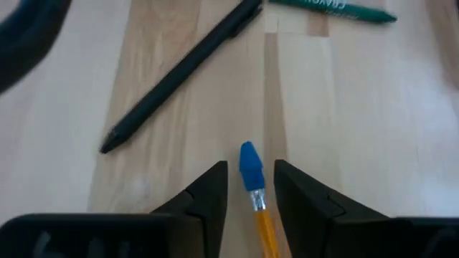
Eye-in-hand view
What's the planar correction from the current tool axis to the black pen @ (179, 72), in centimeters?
Move 4.0 cm to the left and 4.2 cm up.
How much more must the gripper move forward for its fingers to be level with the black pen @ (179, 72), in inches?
1.7 in.
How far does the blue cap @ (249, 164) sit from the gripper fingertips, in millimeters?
Close to 7 mm.
